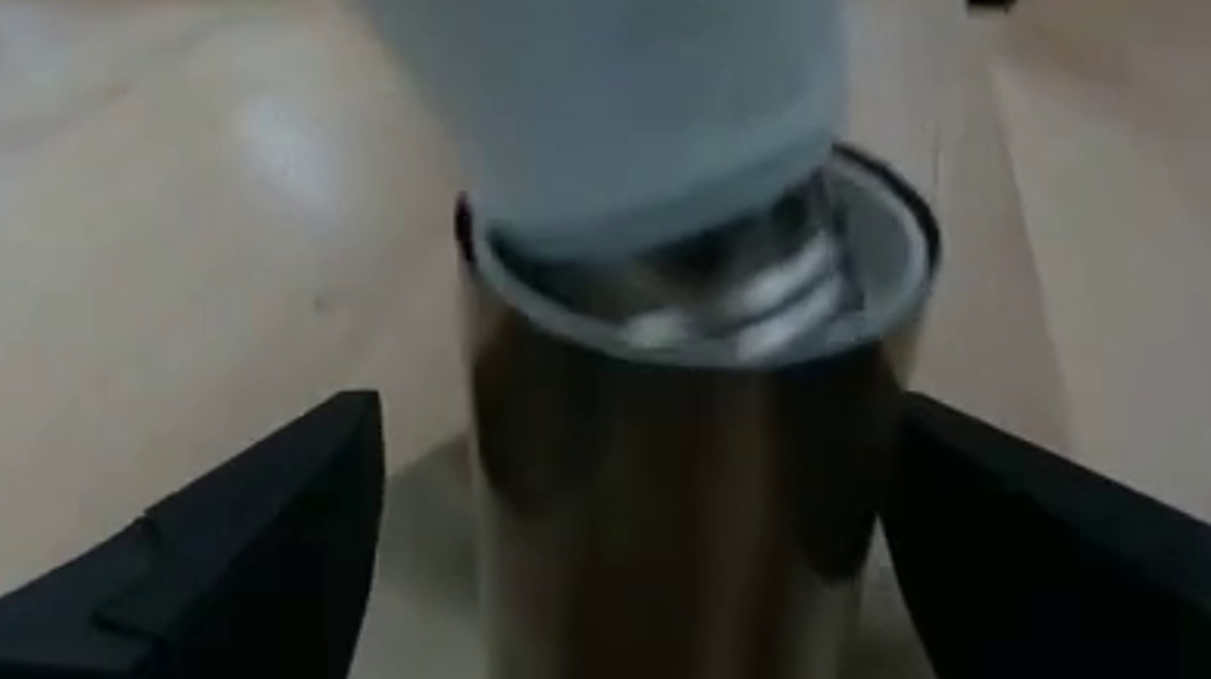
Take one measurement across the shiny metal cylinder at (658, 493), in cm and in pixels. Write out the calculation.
Physical size ≈ 3.7 cm
Opposite edges: (480, 504), (879, 480)
Apparent size = √((879 - 480)² + (504 - 480)²) = 400 px
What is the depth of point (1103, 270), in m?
0.219
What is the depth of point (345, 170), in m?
0.266
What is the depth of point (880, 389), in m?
0.084
